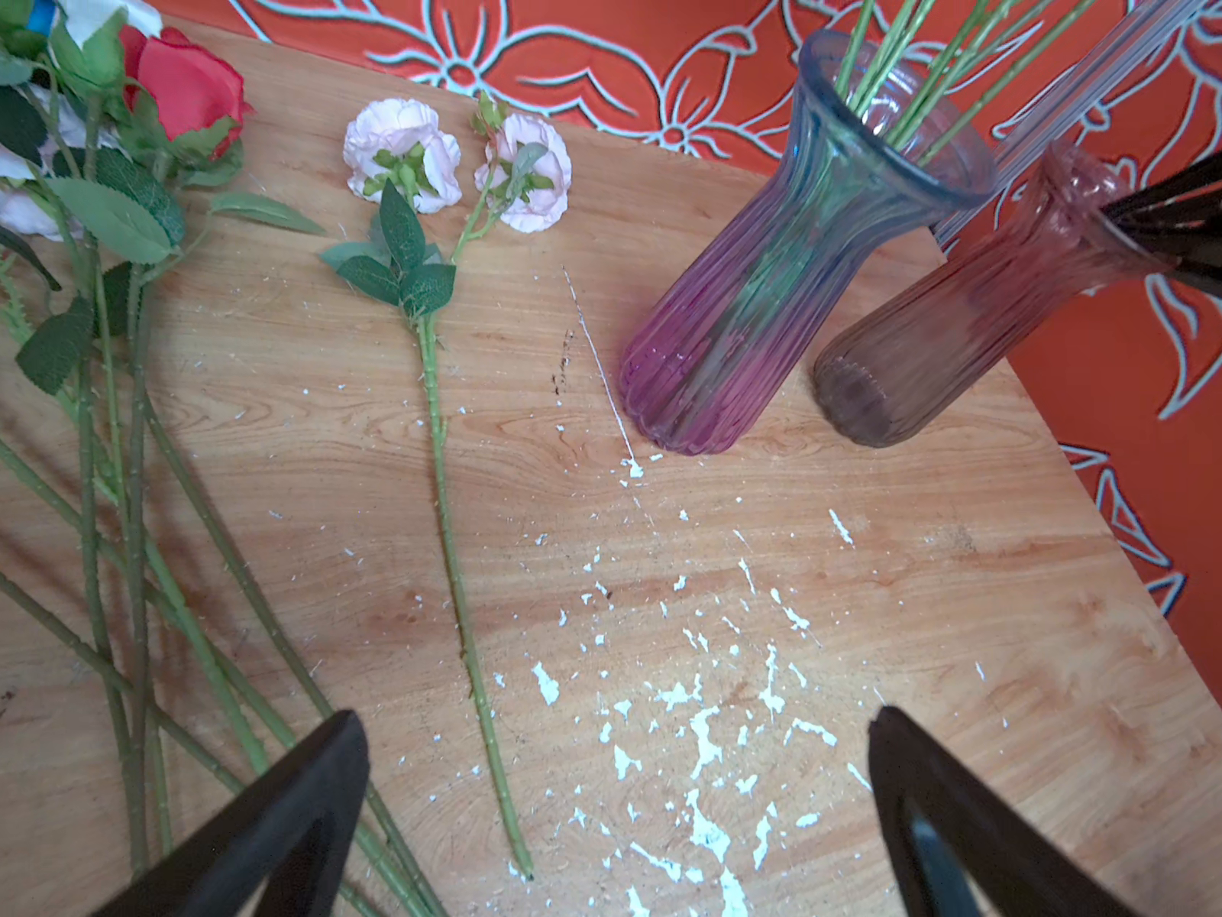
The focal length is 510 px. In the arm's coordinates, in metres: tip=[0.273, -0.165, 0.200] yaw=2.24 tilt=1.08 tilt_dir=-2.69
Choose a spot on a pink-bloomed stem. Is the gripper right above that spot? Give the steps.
Pink-bloomed stem: pixel (455, 556)
Going straight down, the gripper lands at: (463, 768)
Gap right in the image ≈ -0.018 m
Gap up in the image ≈ 0.095 m
Image right, in the arm's axes = (cos(yaw), sin(yaw)) = (cos(2.24), sin(2.24)) = (-0.620, 0.784)
Image up, in the arm's axes = (-sin(yaw), cos(yaw)) = (-0.784, -0.620)
Move = gap right × image right + gap up × image up = -0.018 × (-0.620, 0.784) + 0.095 × (-0.784, -0.620) = (-0.063, -0.073) m
Goal = tip + move = (0.273, -0.165) + (-0.063, -0.073) = (0.210, -0.238) m
Distance to move = √((-0.063)² + (-0.073)²) = 0.096 m
Lined up (within 0.02 m)? 0.096 ≥ 0.02, so no
